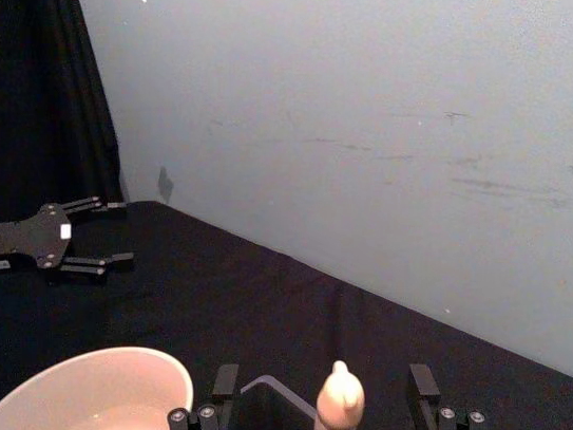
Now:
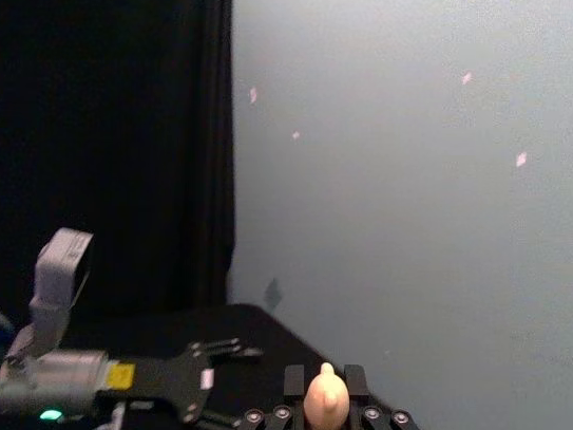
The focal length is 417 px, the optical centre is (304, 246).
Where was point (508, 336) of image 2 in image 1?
[361, 149]
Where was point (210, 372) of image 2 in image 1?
[68, 225]
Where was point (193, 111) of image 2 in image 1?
out of view
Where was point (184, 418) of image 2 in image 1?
[42, 266]
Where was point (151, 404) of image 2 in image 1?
[7, 262]
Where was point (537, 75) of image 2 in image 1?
out of view
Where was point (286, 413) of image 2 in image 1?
on the gripper
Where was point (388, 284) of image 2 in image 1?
[259, 134]
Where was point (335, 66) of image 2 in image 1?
out of view
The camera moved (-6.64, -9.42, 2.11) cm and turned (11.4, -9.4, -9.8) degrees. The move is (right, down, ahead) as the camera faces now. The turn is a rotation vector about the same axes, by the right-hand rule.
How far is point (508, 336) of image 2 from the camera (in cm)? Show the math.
Same point in image 1: (361, 149)
Lens distortion: small
With the camera's turn undone = (361, 149) rotated by (-11.4, 9.4, 9.8) degrees = (440, 248)
Shift in y = 248 − 336 = -88 px
Pixels from centre = 248 − 246 = 2 px
Depth = (focal length × move down − pixels from centre × move ahead) ÷ shift = (417 × (-9.42) − 2 × 2.11) ÷ (-88) = (-3928.14 − 4.22) ÷ (-88) = -3932.36 ÷ (-88) = 44.7 cm
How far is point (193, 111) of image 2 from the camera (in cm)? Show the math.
Same point in image 1: out of view, so can't triangulate
Depth by eye ≈ 96.1 cm
